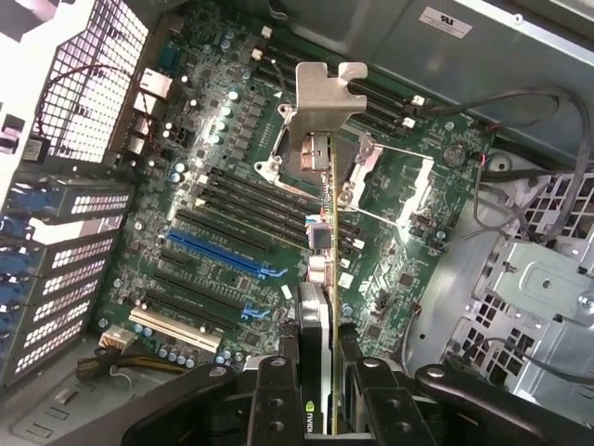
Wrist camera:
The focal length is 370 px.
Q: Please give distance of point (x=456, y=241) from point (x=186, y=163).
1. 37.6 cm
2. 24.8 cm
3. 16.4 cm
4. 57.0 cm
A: 2
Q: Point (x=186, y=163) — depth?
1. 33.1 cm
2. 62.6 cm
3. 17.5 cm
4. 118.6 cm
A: 1
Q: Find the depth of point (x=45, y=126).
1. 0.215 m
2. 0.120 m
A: 1
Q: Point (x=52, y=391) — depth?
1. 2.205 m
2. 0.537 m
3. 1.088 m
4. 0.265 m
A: 4
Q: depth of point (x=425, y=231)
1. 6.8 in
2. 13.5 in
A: 2
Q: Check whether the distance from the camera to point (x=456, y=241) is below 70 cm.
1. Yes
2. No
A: 1
